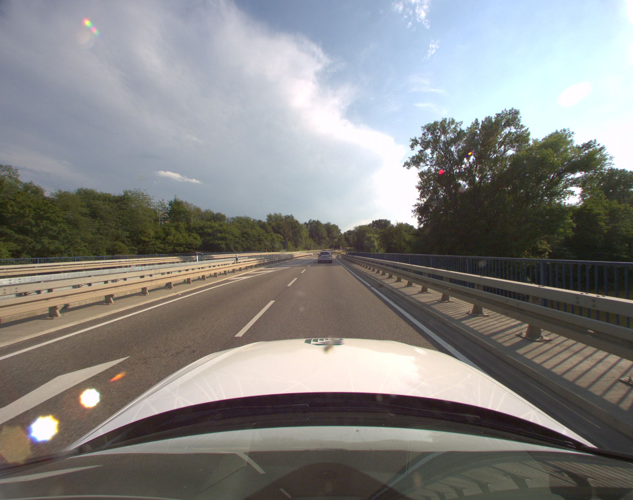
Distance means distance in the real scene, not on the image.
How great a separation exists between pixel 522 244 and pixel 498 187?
11.1 m

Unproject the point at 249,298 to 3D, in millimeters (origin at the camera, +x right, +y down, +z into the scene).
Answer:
(-2302, 1602, 7632)

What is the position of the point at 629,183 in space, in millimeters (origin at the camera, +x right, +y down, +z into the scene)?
(103061, -21334, 79095)

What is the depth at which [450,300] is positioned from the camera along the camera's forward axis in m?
6.25

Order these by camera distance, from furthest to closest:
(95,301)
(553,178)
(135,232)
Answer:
(135,232)
(553,178)
(95,301)

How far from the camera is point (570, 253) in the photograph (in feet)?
159

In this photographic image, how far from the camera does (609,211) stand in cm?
6291

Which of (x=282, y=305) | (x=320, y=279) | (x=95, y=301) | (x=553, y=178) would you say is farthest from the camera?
(x=553, y=178)

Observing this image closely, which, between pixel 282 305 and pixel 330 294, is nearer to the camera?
pixel 282 305

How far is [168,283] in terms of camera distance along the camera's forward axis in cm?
938

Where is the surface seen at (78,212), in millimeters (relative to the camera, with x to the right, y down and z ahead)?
(-50079, -7380, 48859)

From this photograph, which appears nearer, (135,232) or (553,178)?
(553,178)

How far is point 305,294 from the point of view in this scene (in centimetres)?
823

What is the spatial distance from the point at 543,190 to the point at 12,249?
81.6 m

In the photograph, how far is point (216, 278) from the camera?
1261cm

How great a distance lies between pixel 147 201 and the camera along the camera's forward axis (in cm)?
6650

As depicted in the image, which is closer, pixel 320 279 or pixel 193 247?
pixel 320 279

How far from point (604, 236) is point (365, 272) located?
73480 millimetres

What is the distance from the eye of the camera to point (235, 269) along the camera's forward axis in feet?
52.8

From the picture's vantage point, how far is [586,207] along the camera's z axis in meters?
57.2

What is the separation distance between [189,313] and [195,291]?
3260 mm

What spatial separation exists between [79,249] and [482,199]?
81366 millimetres

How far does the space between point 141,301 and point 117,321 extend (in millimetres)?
1897
